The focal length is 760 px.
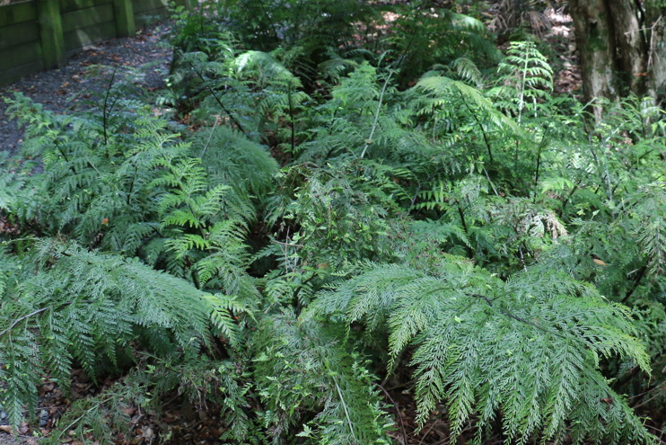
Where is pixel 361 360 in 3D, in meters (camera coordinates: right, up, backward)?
(0.09, -0.44, -2.43)

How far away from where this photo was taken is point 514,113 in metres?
4.24

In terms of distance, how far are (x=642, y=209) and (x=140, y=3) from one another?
24.9 feet

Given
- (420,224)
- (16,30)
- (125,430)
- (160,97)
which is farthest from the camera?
(16,30)

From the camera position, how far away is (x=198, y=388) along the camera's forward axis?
2.42 metres

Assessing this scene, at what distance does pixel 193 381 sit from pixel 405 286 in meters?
0.72

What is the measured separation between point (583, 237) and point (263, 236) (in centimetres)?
139

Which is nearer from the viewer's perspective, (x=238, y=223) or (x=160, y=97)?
(x=238, y=223)

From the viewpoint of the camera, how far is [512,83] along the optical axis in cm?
407

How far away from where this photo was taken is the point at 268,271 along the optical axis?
3.11 metres

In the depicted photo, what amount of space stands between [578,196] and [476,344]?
53.9 inches

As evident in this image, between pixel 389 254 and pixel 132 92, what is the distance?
6.73 feet

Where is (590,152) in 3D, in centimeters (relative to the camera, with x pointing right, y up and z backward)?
(110, 30, -316)

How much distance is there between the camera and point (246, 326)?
2.72m

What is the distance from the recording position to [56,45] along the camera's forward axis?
7.35 meters

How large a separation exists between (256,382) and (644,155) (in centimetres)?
209

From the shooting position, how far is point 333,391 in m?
2.24

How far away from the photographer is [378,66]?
15.6 ft

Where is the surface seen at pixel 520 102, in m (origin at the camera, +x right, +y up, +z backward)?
(0.97, 0.62, -3.83)

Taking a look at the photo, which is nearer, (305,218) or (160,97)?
(305,218)

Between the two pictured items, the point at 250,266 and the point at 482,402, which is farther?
the point at 250,266

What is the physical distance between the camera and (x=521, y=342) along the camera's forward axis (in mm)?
2024

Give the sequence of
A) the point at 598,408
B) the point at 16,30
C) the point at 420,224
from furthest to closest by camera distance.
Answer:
1. the point at 16,30
2. the point at 420,224
3. the point at 598,408
